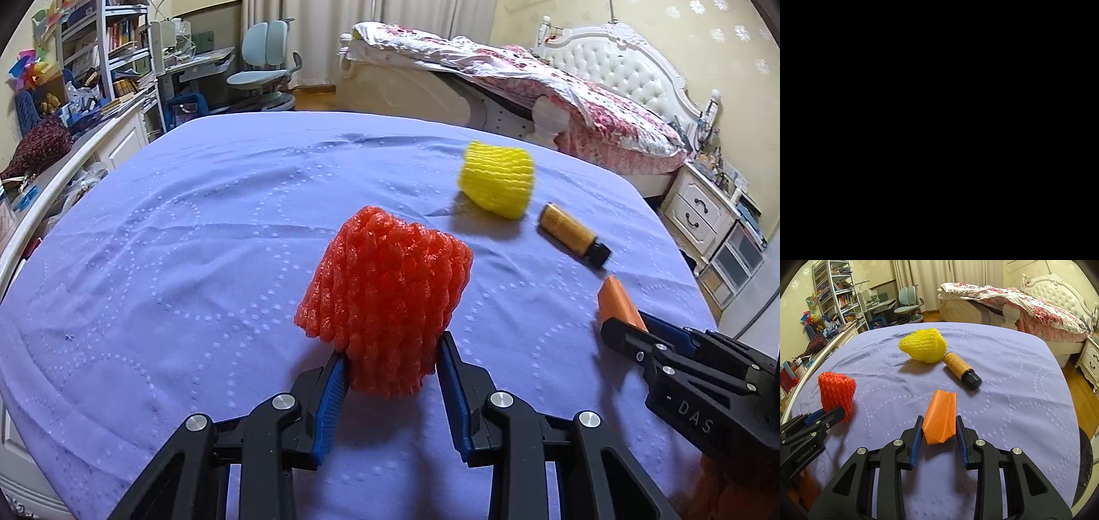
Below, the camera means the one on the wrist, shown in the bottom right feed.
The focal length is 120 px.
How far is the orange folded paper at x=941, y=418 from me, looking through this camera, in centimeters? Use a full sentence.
The orange folded paper at x=941, y=418 sits 10.8 cm from the camera.
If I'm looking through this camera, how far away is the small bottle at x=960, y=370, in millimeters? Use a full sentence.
In this image, the depth of the small bottle at x=960, y=370 is roughly 163 mm.
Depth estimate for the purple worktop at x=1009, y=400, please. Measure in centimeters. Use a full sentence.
The camera is separated from the purple worktop at x=1009, y=400 by 14.1 cm.
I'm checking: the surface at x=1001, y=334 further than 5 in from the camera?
Yep.
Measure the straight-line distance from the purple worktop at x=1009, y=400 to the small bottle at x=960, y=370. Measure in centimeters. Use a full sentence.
The vector from the purple worktop at x=1009, y=400 to the small bottle at x=960, y=370 has a length of 7.7 cm.
